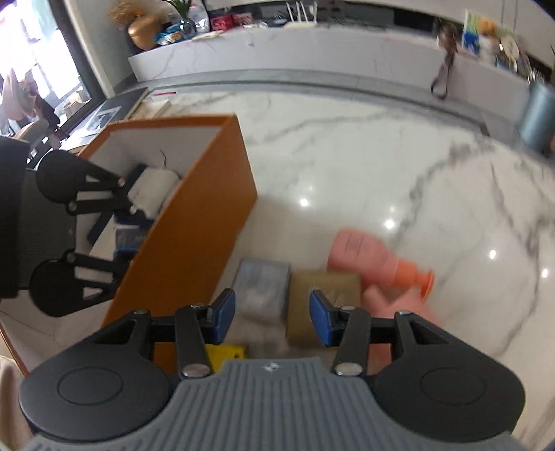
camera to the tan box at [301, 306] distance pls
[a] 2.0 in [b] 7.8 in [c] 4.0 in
b
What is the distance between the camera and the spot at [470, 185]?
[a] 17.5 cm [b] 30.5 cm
b
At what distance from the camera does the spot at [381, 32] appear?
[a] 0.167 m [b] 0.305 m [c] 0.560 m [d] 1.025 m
d
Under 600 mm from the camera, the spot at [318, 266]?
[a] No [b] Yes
b
